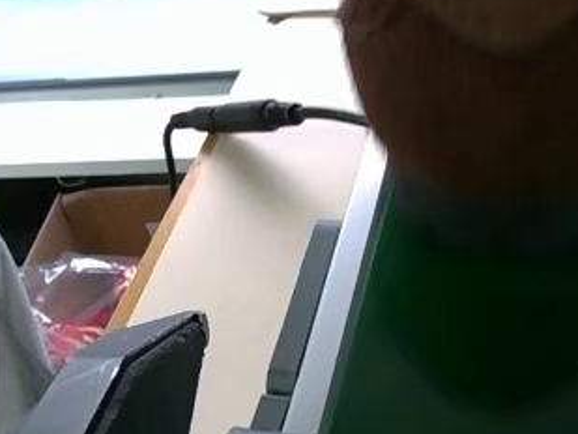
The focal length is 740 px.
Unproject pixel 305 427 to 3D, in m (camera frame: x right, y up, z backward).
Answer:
(0.002, -0.032, -0.112)

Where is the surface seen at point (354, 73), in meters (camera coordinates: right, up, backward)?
(0.010, 0.021, -0.113)

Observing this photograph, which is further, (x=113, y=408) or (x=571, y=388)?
(x=571, y=388)

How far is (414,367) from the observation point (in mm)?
116

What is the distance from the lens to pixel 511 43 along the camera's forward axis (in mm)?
96

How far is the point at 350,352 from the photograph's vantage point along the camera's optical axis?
120mm

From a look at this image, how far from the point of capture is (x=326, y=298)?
0.425 ft

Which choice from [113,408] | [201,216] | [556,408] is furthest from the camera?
[201,216]

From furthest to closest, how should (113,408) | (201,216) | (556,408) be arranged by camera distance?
(201,216)
(556,408)
(113,408)

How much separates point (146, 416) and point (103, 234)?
884mm

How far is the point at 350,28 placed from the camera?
0.356ft

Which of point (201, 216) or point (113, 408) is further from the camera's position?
point (201, 216)

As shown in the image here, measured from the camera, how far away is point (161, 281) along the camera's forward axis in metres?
0.249

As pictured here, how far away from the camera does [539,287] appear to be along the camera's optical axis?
11.4cm

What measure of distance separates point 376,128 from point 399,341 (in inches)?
1.36

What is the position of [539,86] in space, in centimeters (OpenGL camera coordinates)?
(3.4, 1.8, -9.9)

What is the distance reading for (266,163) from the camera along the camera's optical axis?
0.913ft

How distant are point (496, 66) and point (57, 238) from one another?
872 mm

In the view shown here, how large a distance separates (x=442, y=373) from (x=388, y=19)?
53 millimetres

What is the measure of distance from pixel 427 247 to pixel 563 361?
0.109ft

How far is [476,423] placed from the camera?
0.348 ft

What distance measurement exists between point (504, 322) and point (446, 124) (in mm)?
32
